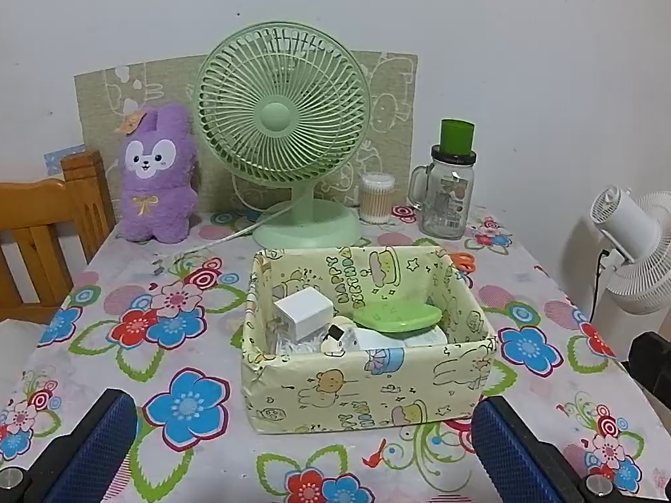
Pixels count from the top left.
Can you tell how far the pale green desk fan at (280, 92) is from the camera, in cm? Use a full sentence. From the lens, the pale green desk fan at (280, 92) is about 42.3 cm away.
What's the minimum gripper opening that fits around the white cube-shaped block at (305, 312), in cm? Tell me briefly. The white cube-shaped block at (305, 312) measures 5.1 cm across.
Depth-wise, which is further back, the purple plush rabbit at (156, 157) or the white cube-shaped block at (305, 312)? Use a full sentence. Seen from the camera, of the purple plush rabbit at (156, 157) and the white cube-shaped block at (305, 312) the further one is the purple plush rabbit.
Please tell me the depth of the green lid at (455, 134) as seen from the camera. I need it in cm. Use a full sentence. From the viewpoint of this photo, the green lid at (455, 134) is 54.1 cm away.
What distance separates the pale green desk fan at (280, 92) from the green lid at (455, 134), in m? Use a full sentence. A string stretched from the pale green desk fan at (280, 92) to the green lid at (455, 134) would measure 0.278 m.
